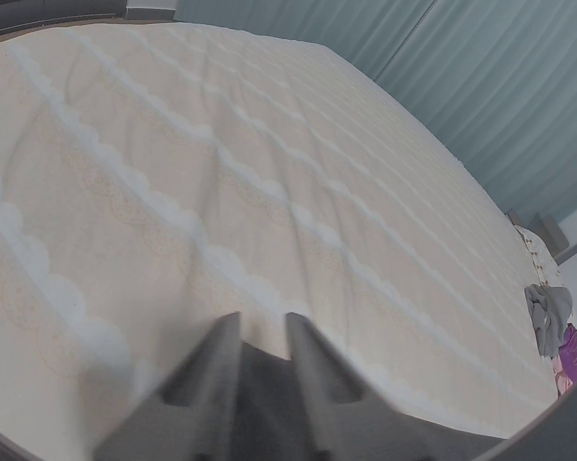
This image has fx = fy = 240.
Question: Between the spot at pixel x=122, y=17 and the spot at pixel x=304, y=63, which is nearer the lens?
Answer: The spot at pixel x=304, y=63

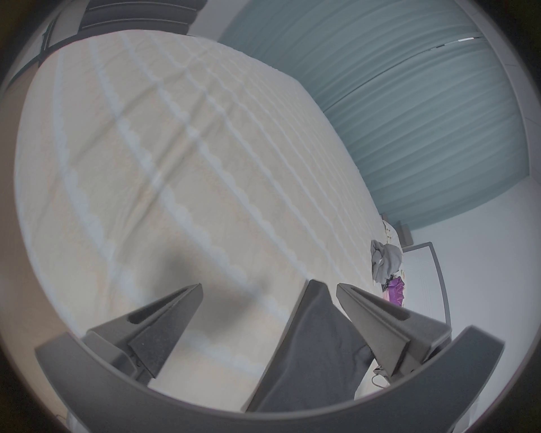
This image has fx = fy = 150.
Question: Between the spot at pixel x=320, y=132 and the spot at pixel x=155, y=143, which is nearer the lens?
Answer: The spot at pixel x=155, y=143

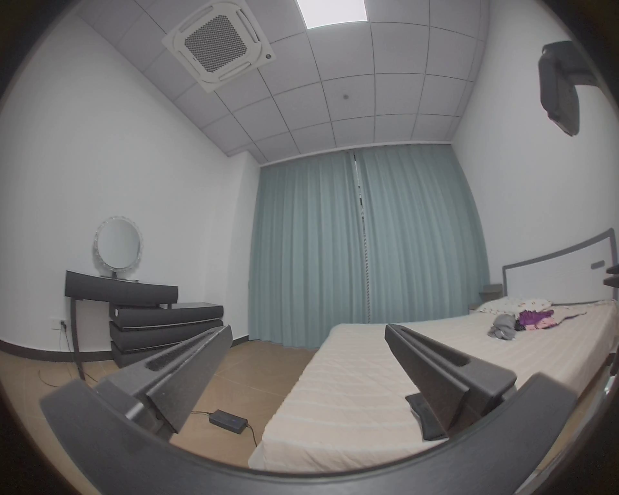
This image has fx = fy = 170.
Question: Between the spot at pixel x=179, y=277 and the spot at pixel x=305, y=383, which is nearer the lens?
Answer: The spot at pixel x=305, y=383

